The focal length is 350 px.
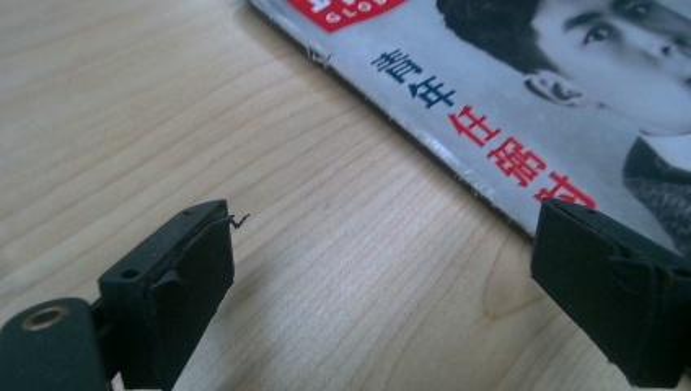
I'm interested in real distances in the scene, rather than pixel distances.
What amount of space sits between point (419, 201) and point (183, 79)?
110mm

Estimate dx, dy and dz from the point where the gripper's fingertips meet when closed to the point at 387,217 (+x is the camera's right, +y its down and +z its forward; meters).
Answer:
(0.003, 0.001, 0.004)

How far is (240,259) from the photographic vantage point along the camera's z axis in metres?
0.11

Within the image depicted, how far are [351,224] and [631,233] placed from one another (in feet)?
0.23

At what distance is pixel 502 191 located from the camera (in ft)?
0.37

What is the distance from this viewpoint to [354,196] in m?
0.12

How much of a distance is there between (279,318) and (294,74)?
0.10m

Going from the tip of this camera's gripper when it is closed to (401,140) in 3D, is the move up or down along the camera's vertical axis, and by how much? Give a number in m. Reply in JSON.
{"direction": "up", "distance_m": 0.027}

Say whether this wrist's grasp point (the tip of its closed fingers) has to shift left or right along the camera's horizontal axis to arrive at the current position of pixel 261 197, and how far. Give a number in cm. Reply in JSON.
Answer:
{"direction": "left", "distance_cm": 3.9}

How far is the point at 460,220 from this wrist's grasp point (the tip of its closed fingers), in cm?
2.8

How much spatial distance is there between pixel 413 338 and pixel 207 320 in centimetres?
5.4

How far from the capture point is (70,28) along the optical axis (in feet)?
0.54

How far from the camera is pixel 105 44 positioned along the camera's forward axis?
0.16m

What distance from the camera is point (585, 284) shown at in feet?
0.24

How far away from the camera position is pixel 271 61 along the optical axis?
0.15 meters

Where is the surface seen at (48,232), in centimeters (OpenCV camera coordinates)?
(-9.5, 1.2, 11.2)

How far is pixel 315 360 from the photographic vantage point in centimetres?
9.4

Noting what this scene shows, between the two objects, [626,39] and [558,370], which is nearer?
[558,370]

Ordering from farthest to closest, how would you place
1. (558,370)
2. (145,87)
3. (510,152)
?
(145,87) > (510,152) > (558,370)

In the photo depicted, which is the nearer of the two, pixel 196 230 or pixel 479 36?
pixel 196 230

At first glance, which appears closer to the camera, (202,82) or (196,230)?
(196,230)

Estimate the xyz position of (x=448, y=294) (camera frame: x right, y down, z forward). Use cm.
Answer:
(3.1, 2.9, 10.4)

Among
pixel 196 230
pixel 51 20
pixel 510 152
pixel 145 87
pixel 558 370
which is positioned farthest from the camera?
pixel 51 20

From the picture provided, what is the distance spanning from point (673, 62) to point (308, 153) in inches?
6.19

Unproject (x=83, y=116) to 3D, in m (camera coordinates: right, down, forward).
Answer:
(-0.102, -0.031, 0.136)

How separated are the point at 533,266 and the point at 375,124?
0.242ft

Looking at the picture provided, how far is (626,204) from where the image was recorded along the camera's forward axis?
114mm
